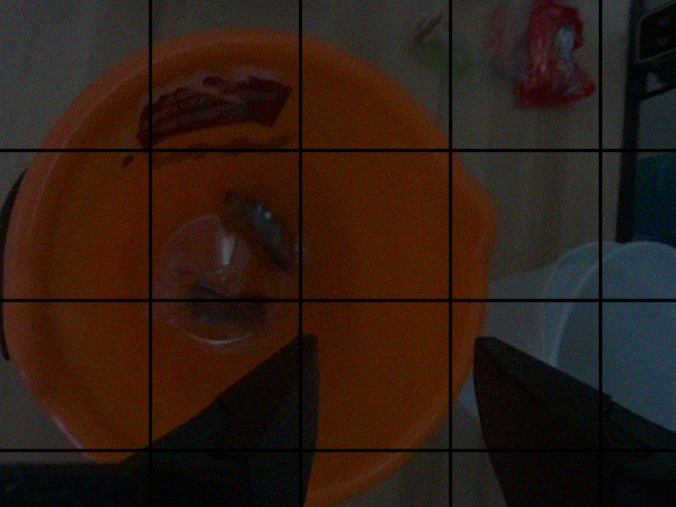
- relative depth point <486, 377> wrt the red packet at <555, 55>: -29 cm
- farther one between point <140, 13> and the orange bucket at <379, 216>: point <140, 13>
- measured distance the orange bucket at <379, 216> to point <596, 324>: 21 cm
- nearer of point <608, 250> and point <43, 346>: point <43, 346>
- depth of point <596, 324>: 36 cm
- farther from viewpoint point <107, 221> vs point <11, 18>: point <11, 18>
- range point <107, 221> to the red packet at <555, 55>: 34 cm
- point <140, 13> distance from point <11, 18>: 6 cm
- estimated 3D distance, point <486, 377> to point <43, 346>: 12 cm
